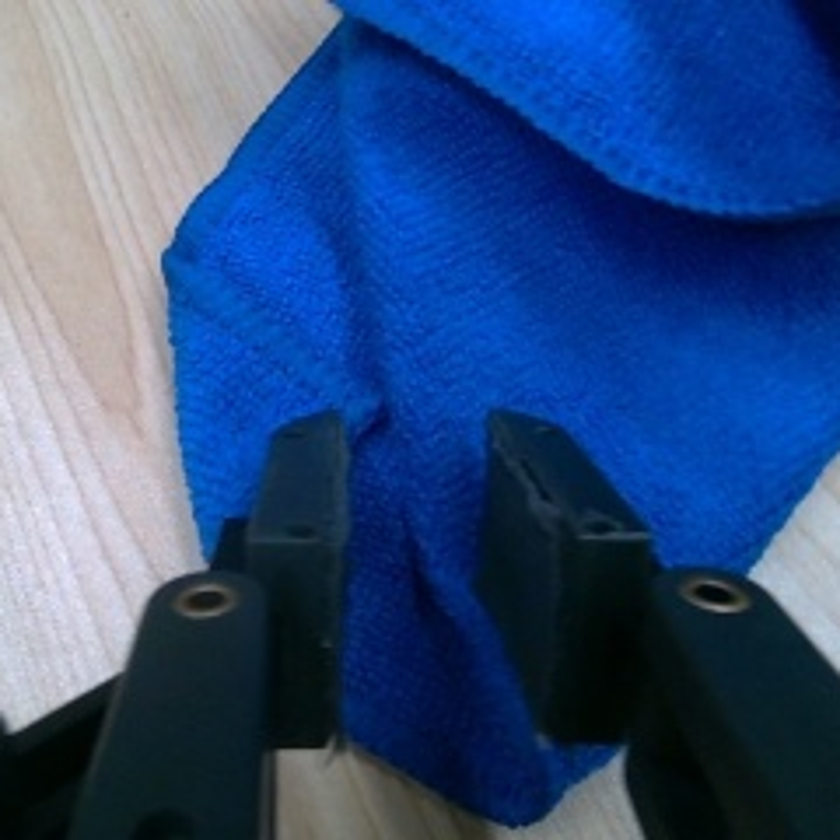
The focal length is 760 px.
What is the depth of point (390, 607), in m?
0.09
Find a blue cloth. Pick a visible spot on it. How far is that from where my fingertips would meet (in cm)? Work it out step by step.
Where the fingertips would meet: pixel (408, 464), depth ≈ 11.2 cm
Blue cloth: pixel (600, 215), depth ≈ 11.9 cm
Ahead = object depth - fingertip depth = 11.9 - 11.2 = 0.7 cm
Right of the fingertips ≈ 3.1 cm
Down from the fingertips ≈ -3.9 cm
Straight-line distance = sqrt(ahead^2 + right^2 + down^2) = sqrt(0.7^2 + 3.1^2 + (-3.9)^2) = 5.0 cm
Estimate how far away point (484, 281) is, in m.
0.11
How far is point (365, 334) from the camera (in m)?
0.11
